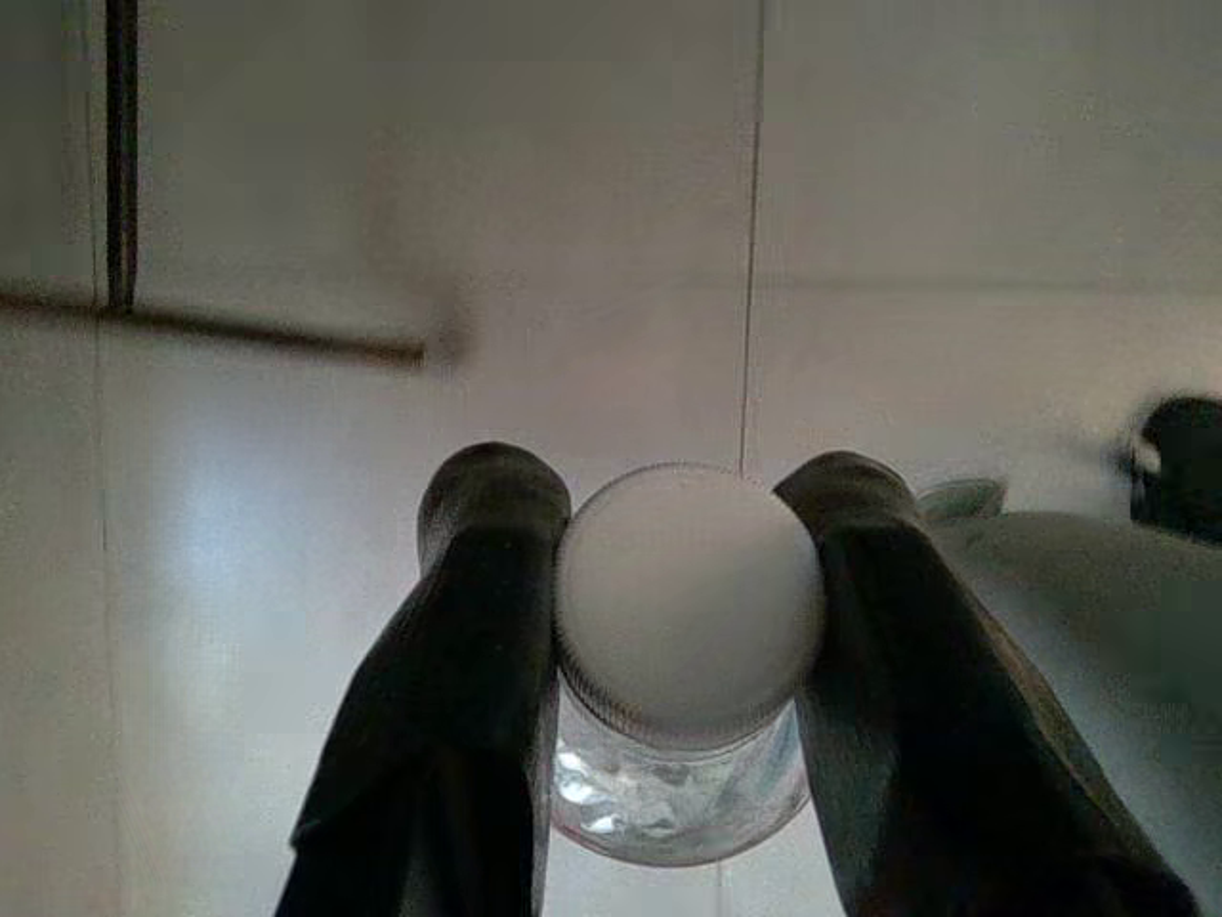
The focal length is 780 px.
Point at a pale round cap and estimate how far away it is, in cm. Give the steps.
Location: (690, 591)
Opposite edges: (689, 465), (689, 746)
Apparent size = 746 - 465 = 281 px
Actual size: about 2.9 cm
Distance = focal length * actual size / apparent size = 780 * 2.9 / 281 = 8.0 cm
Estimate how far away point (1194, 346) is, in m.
0.558
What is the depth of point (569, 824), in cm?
10.7
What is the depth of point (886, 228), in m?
0.581
